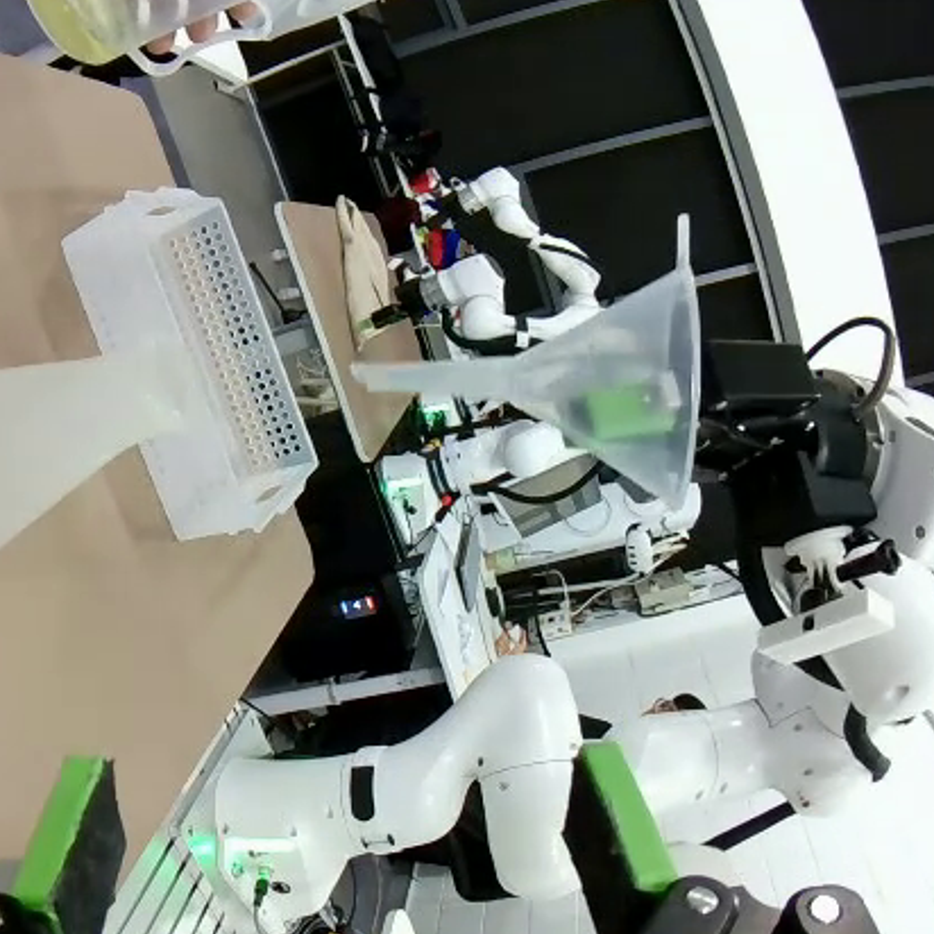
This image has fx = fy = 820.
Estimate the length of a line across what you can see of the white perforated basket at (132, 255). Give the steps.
Actual size ≈ 29.3 cm
Edges: (130, 193), (259, 530)
Apparent size = √((259 - 130)² + (530 - 193)²) = 361 px
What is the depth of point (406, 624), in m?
2.937
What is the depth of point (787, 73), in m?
3.276
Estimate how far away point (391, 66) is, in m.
3.762
